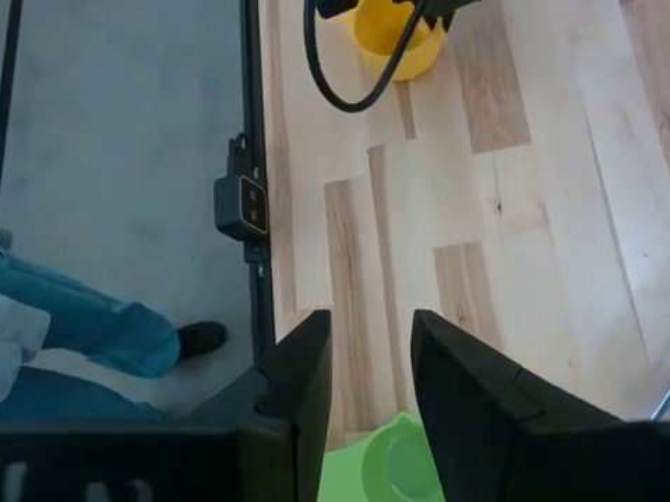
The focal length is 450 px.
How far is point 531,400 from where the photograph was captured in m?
0.064

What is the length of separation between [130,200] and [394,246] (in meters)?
1.374

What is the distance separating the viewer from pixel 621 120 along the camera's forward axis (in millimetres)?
350

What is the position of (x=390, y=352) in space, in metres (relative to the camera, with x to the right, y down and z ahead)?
(0.044, 0.081, 0.362)

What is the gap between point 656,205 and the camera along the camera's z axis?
1.081 ft

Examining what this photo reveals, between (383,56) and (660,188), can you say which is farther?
(383,56)

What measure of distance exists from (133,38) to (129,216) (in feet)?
2.339

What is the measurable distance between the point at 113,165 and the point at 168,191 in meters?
0.265

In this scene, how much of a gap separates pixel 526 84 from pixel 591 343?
214 millimetres

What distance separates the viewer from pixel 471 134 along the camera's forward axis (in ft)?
1.256

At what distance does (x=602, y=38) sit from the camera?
36.9 cm

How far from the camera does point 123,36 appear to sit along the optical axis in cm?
171.3

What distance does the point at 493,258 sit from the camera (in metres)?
0.355

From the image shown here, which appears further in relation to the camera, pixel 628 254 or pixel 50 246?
pixel 50 246

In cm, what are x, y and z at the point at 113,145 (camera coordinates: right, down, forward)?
(-78.3, -37.3, 160.2)

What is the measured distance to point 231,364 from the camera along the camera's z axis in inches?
51.04

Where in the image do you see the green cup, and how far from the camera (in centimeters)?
(402, 458), 33.4 centimeters

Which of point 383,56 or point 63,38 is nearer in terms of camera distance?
point 383,56
